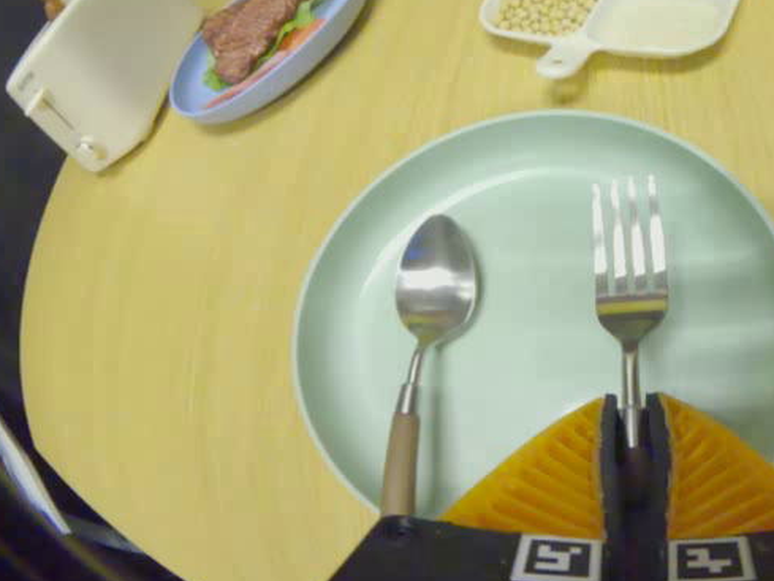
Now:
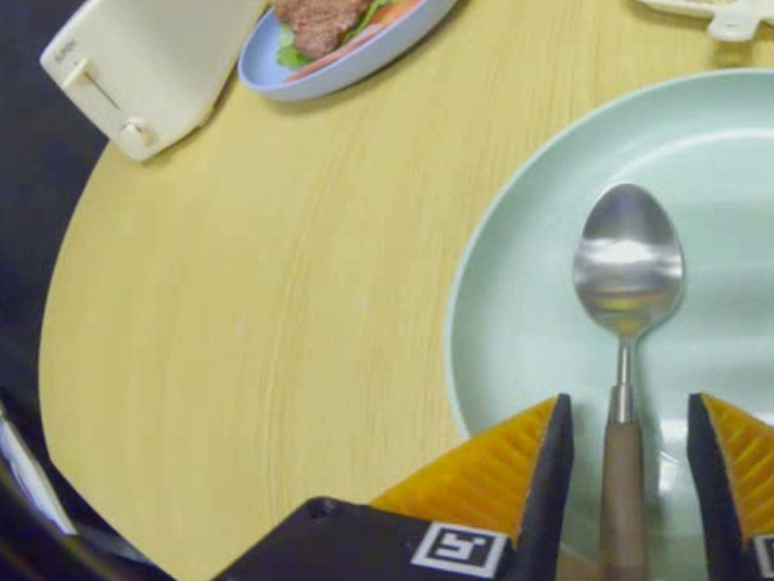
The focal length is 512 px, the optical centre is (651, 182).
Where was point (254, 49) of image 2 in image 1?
[183, 72]
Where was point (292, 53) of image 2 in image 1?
[213, 77]
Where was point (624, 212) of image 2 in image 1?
[433, 241]
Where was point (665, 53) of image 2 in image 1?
[511, 82]
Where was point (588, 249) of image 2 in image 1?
[404, 272]
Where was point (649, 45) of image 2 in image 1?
[499, 74]
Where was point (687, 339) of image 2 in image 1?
[479, 351]
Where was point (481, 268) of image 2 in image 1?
[328, 285]
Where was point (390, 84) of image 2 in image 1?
[289, 111]
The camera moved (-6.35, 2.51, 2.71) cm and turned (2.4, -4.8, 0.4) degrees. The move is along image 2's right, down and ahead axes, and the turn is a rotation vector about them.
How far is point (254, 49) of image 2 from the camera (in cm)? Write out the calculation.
In image 1: (183, 72)
Lens distortion: too large to triangulate
Depth by eye ≈ 27.5 cm
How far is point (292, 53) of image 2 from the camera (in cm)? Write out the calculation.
In image 1: (213, 77)
Lens distortion: too large to triangulate
Depth by eye ≈ 28.2 cm
